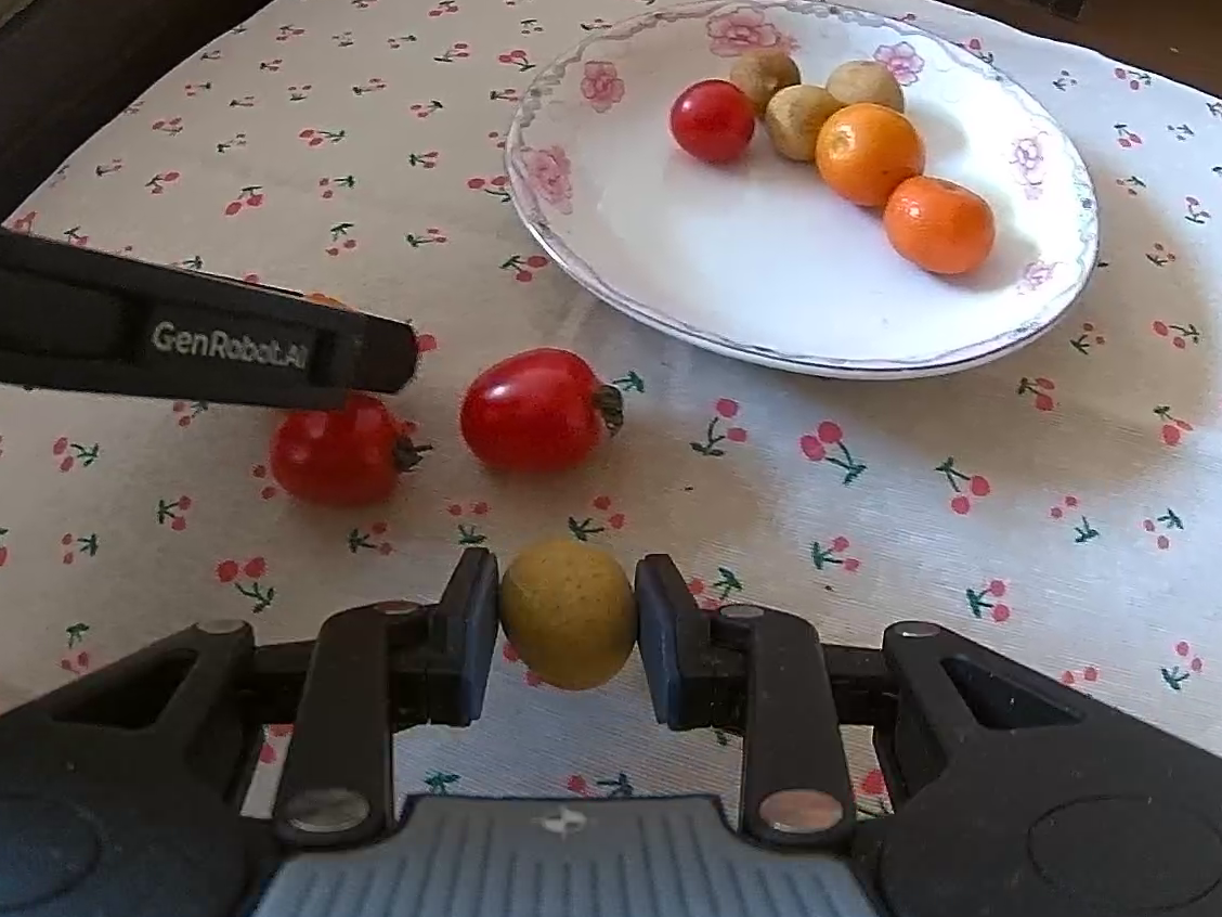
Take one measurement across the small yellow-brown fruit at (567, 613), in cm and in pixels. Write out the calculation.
Actual size: about 2.6 cm
Edges: (567, 540), (567, 689)
Size in pixels = 689 - 540 = 149 px
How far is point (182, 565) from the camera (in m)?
0.199
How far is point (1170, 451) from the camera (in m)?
0.185
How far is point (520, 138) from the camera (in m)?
0.237
